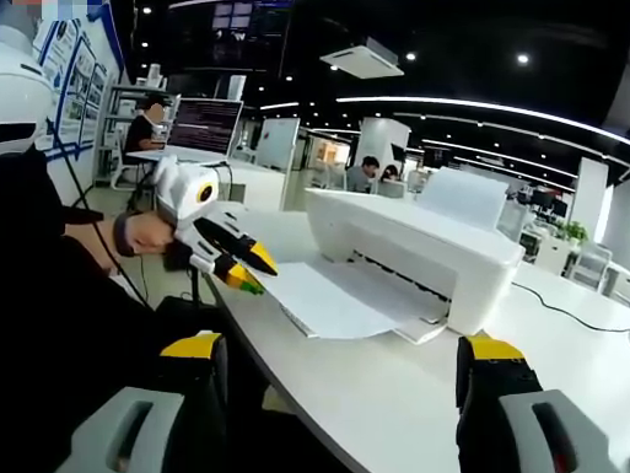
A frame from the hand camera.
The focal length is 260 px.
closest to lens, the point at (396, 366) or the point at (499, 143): point at (396, 366)
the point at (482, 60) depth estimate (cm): 225.5
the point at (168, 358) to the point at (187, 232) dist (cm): 25.0
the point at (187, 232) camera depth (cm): 30.2
